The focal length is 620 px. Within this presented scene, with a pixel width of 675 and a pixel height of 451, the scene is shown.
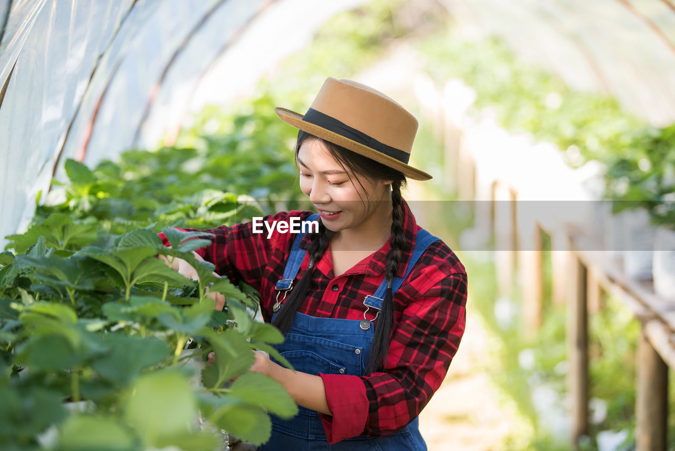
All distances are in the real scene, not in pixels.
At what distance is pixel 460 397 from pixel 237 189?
3.55 metres

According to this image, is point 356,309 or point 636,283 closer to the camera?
point 356,309

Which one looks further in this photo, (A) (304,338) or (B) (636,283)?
(B) (636,283)

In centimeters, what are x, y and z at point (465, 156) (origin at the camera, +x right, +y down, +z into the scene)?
(196, -106, 955)

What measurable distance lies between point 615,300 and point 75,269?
6315 mm

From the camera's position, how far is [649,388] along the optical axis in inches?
144

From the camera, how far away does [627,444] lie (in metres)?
4.25

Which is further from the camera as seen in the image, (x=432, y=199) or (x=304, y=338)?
(x=432, y=199)

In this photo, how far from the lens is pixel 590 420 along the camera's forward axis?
5133 mm

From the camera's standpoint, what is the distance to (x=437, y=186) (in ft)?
34.8

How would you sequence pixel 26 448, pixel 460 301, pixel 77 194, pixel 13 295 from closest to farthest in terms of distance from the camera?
1. pixel 26 448
2. pixel 13 295
3. pixel 460 301
4. pixel 77 194

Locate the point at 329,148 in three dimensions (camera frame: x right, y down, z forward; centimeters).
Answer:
(-2, -17, 137)

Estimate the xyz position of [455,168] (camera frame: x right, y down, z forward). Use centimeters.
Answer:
(208, -100, 1091)

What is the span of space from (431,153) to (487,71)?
2219 millimetres

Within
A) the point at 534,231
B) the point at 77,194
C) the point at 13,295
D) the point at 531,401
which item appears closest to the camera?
the point at 13,295

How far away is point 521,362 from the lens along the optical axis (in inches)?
226

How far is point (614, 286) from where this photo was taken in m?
3.83

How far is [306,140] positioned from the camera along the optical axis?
142 centimetres

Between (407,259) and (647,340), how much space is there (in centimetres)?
272

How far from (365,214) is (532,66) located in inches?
370

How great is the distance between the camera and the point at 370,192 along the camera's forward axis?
4.71ft

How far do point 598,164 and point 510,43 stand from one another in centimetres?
681

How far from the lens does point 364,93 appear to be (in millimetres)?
1388
